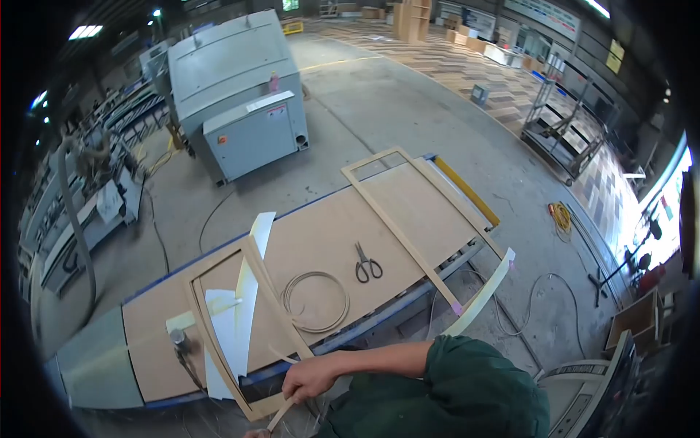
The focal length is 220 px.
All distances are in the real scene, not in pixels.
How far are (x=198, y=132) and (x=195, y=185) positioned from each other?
30.21 inches

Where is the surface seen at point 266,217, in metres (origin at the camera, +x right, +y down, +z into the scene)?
(-0.451, -0.021, 1.081)

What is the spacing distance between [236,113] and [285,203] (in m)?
0.87

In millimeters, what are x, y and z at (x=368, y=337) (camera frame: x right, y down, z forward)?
(85, 748, 1318)

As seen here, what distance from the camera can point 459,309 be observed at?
851 mm

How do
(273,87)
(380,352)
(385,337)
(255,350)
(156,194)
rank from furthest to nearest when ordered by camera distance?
(156,194), (273,87), (385,337), (255,350), (380,352)

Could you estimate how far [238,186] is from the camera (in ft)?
6.48

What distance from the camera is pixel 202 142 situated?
1.50 metres

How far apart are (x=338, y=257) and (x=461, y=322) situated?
0.63m

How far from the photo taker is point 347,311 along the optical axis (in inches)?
33.85

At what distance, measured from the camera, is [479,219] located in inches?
44.61

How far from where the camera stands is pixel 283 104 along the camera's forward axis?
1.52m

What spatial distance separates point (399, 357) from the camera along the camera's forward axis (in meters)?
0.36

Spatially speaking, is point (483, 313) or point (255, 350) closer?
point (255, 350)

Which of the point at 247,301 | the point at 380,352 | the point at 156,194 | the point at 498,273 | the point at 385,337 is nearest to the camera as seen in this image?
the point at 380,352

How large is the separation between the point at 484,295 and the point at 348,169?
99.7 centimetres

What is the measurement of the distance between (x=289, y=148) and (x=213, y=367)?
1765 millimetres

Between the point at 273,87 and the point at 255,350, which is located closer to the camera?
the point at 255,350

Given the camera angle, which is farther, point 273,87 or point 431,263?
point 273,87

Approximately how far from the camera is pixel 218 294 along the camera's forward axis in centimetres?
85.2

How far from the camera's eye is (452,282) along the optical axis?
1.65 metres

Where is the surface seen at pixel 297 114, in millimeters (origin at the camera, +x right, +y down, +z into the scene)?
(-492, -920, 1721)

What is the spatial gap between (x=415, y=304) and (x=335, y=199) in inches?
34.54
